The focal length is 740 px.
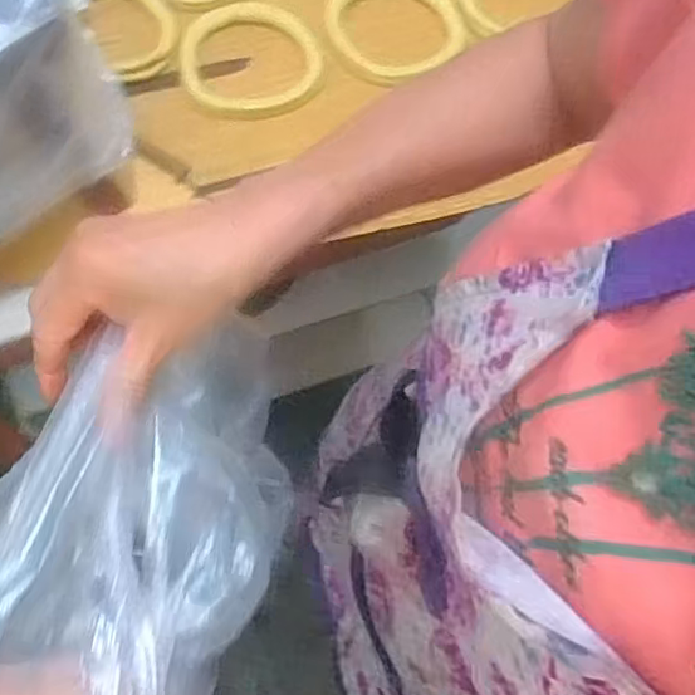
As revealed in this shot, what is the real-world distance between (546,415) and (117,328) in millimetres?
184

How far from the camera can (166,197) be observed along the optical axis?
68.3cm

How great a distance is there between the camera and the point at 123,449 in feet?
1.026

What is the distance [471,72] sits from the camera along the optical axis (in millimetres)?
384

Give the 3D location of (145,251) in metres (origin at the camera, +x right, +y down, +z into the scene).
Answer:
(-0.091, -0.043, 0.316)

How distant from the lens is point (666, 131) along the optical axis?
0.818 ft

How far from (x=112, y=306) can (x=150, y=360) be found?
34 millimetres

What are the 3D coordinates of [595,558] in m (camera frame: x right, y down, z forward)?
(0.071, 0.060, 0.259)

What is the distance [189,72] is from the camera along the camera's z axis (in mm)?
721

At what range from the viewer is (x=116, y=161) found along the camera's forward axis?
606mm

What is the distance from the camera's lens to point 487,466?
0.295 metres

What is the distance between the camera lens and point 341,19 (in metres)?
0.763

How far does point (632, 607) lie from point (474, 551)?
0.151ft

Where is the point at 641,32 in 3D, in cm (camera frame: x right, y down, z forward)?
(11.8, -13.2, 30.9)

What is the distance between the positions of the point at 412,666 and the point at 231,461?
15.7 cm

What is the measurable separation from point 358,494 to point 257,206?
212 millimetres

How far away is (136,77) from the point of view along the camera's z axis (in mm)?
705
